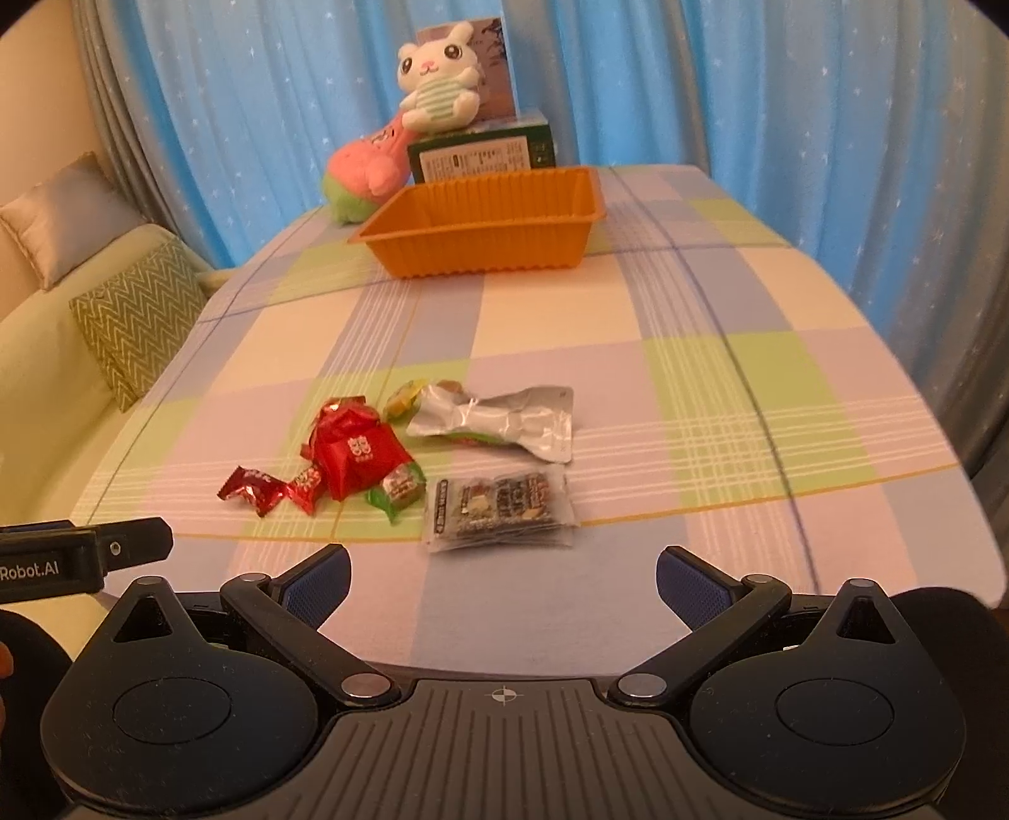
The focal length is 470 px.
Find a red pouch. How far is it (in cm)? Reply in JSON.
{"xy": [355, 462], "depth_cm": 28.9}
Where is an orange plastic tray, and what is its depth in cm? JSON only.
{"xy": [523, 220], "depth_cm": 41.6}
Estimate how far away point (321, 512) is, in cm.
29.8
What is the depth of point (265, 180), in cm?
107.9
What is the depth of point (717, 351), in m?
0.35
